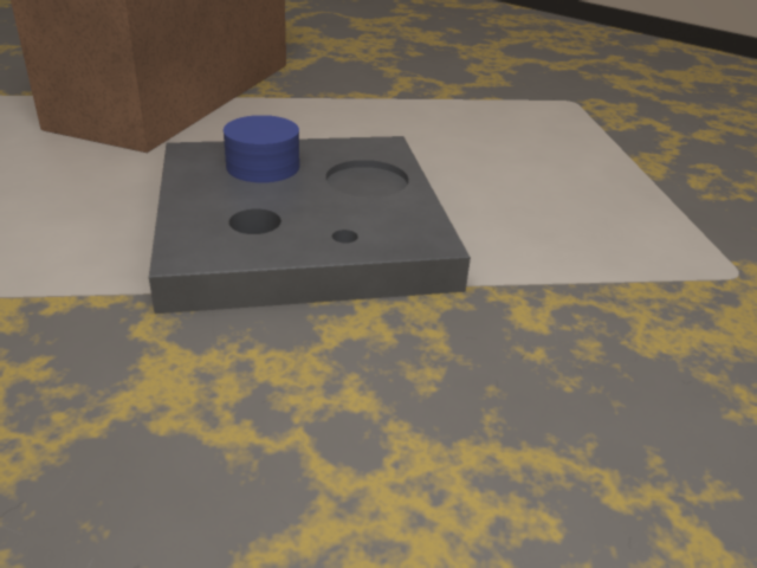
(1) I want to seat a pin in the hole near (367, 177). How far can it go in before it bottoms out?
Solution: 0.5 centimetres
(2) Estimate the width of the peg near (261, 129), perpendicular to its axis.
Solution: 4.4 centimetres
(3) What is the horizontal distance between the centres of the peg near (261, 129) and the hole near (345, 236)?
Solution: 9.4 centimetres
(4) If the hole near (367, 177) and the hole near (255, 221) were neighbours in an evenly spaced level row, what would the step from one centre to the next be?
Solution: 8.3 centimetres
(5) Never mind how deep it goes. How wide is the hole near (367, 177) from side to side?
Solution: 5.0 centimetres
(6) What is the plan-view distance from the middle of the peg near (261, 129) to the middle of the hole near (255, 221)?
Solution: 6.7 centimetres
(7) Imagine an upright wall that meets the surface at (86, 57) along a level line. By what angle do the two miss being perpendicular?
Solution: 90°
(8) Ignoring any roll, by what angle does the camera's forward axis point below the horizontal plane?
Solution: 34°
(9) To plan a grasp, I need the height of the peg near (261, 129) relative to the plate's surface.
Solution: 2.4 centimetres
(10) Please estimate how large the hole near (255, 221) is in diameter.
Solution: 2.7 centimetres
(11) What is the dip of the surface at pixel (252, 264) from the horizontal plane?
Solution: 2°
